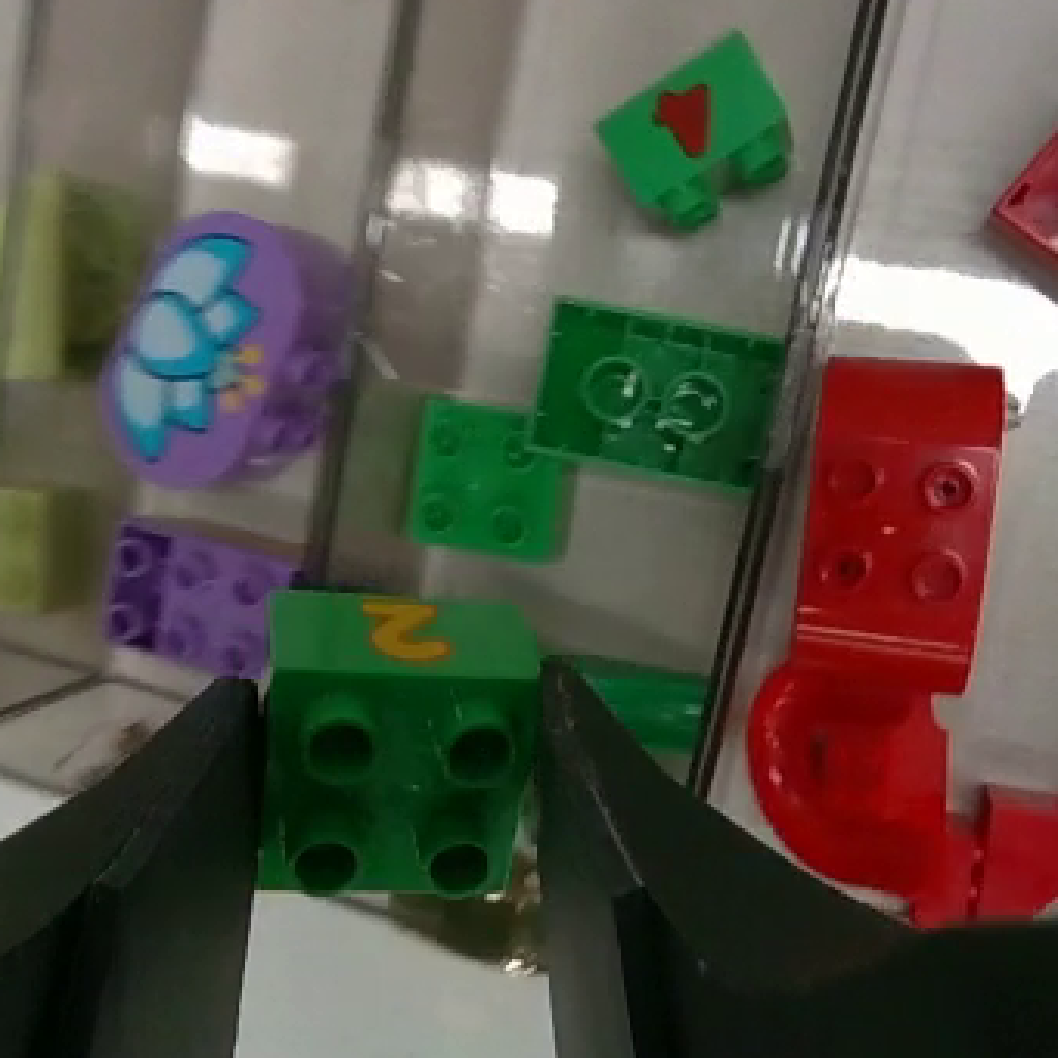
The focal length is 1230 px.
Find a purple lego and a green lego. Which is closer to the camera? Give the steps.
Purple lego: pixel (228, 361), depth ≈ 26.7 cm
Green lego: pixel (702, 128), depth ≈ 22.8 cm
Depths: 22.8 < 26.7
Closer to the camera: green lego
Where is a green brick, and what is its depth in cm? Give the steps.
Position in the image: (646, 392)
Endpoints: (544, 371), (771, 419)
Size in pixels = √((771 − 544)² + (419 − 371)²) = 232 px
True size ≈ 4.6 cm
Depth = focal length × true size ÷ size in pixels = 1230 × 4.6 ÷ 232 = 24.4 cm
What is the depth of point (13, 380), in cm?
28.0
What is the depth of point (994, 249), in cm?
24.6
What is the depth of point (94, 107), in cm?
29.0
